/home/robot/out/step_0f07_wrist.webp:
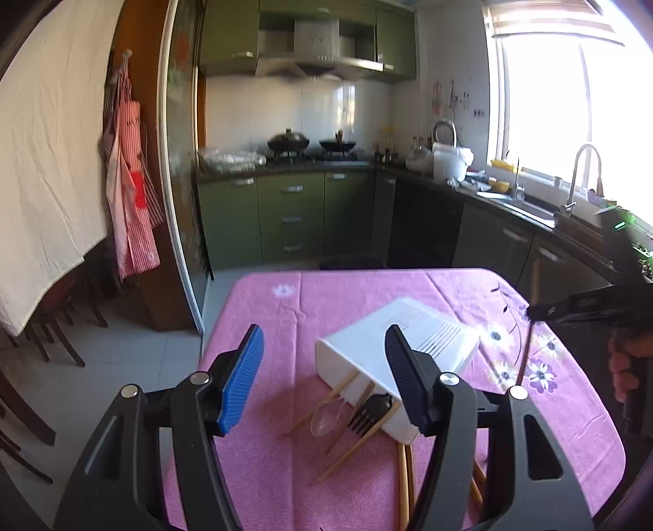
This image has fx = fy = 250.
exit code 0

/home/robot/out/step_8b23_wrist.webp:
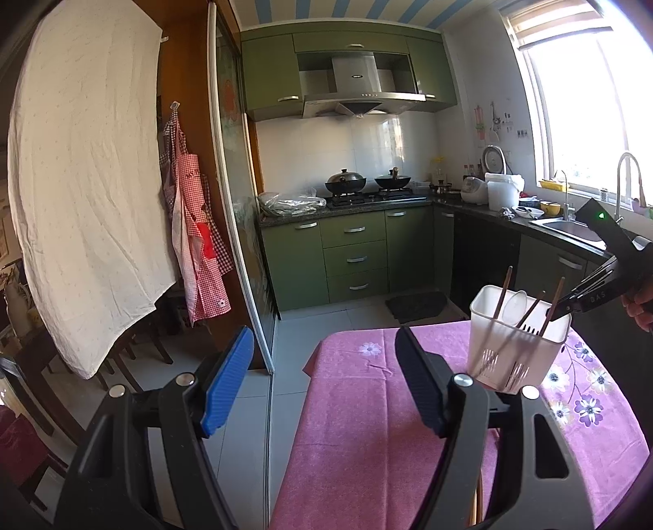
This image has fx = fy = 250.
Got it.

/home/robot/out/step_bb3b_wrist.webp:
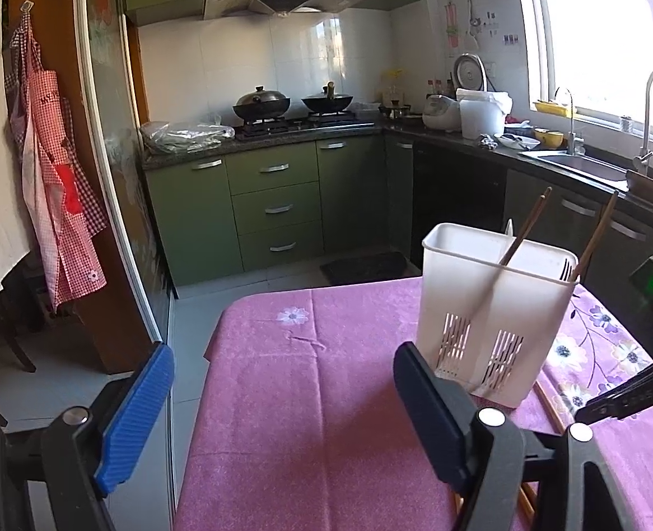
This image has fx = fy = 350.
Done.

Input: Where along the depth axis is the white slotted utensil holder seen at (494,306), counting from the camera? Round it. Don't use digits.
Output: Twenty-seven centimetres
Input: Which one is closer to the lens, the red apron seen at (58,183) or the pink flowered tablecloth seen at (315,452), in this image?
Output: The pink flowered tablecloth
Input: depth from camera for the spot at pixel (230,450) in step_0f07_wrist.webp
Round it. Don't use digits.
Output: Nineteen centimetres
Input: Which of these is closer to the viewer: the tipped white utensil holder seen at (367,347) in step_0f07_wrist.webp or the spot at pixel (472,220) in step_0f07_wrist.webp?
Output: The tipped white utensil holder seen at (367,347) in step_0f07_wrist.webp
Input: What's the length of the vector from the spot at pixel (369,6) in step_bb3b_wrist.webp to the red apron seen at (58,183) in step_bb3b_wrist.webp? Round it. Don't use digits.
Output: Two hundred nineteen centimetres
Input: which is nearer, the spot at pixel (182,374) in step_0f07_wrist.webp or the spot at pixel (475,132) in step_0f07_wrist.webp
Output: The spot at pixel (182,374) in step_0f07_wrist.webp
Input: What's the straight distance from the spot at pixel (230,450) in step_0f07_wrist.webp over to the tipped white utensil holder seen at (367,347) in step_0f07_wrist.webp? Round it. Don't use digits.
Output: Eighteen centimetres
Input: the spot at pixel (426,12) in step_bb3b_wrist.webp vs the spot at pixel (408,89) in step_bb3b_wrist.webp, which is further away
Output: The spot at pixel (408,89) in step_bb3b_wrist.webp
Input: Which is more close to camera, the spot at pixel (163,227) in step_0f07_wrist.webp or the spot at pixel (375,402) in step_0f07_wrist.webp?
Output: The spot at pixel (375,402) in step_0f07_wrist.webp
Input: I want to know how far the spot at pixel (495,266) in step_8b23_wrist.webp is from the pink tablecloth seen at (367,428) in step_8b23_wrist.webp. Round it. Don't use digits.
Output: One hundred twenty-four centimetres
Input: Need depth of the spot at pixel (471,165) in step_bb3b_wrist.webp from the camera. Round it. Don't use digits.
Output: One hundred twenty-four centimetres
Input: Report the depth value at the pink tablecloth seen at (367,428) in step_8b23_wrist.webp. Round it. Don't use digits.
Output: Thirty centimetres
